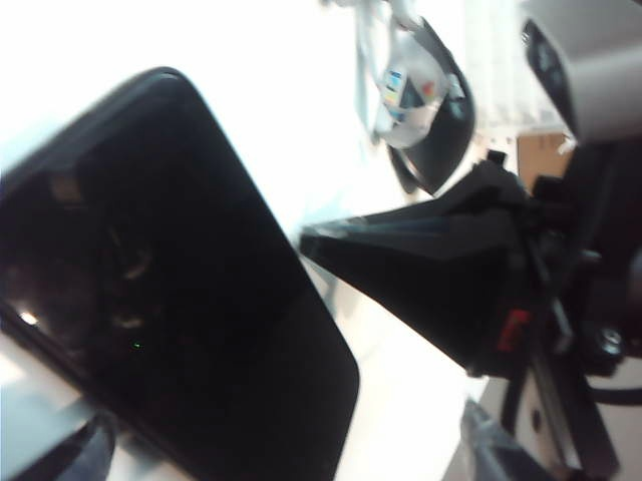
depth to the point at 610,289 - 15.1 cm
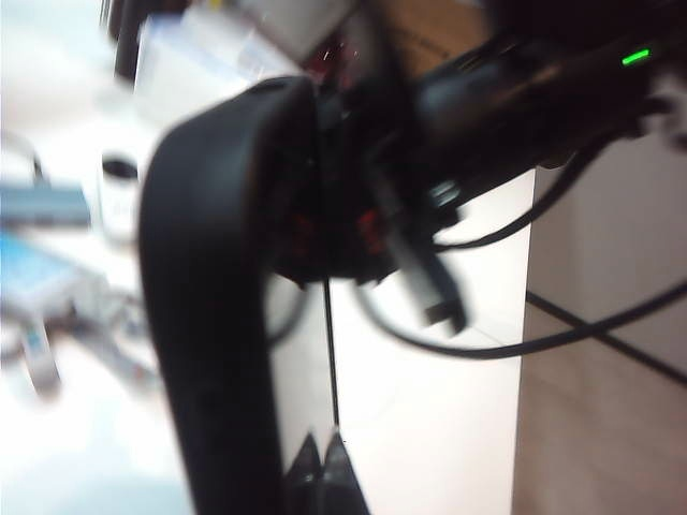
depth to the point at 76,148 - 52.7 cm
